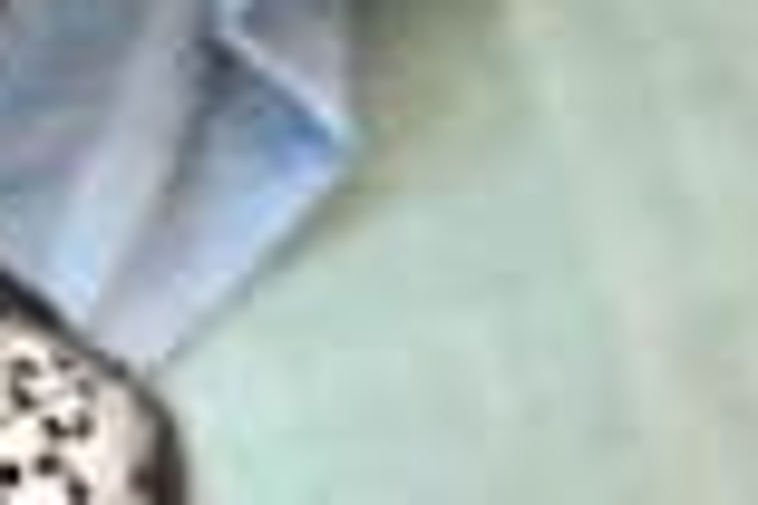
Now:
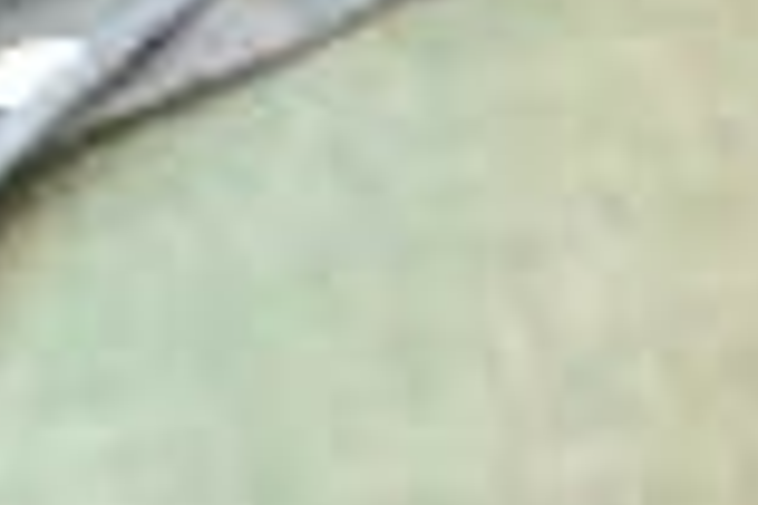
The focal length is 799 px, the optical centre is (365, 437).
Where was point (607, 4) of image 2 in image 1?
[426, 249]
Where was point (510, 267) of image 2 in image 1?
out of view
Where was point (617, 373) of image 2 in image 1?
out of view
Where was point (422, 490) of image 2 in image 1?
out of view
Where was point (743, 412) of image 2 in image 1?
out of view
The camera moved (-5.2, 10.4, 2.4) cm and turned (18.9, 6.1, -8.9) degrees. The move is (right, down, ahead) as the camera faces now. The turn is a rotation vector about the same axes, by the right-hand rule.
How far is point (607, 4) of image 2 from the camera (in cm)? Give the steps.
Match in image 1: (426, 249)
Lens distortion: too large to triangulate
Depth ≈ 14.1 cm
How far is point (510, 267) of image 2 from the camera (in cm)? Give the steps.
Match in image 1: out of view, so can't triangulate
Depth ≈ 13.4 cm
